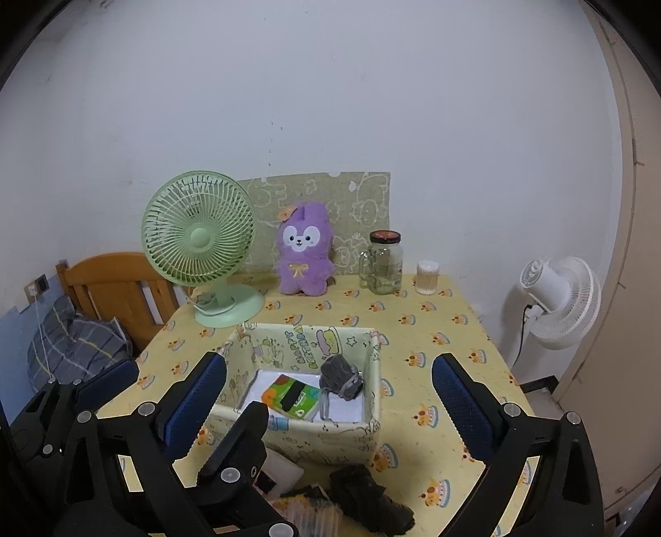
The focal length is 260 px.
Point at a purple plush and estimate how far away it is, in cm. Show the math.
Position in the image: (304, 237)
Edge pixels: (304, 204), (305, 294)
Size in the image = √((305 - 304)² + (294 - 204)²) = 90 px
Real size ≈ 22.1 cm
Depth = focal length × real size / size in the image = 260 × 22.1 / 90 = 63.8 cm
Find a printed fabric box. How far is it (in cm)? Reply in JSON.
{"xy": [276, 347], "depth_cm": 35.1}
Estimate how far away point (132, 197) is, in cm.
61.4
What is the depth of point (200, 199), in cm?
37.2
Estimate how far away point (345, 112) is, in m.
0.517
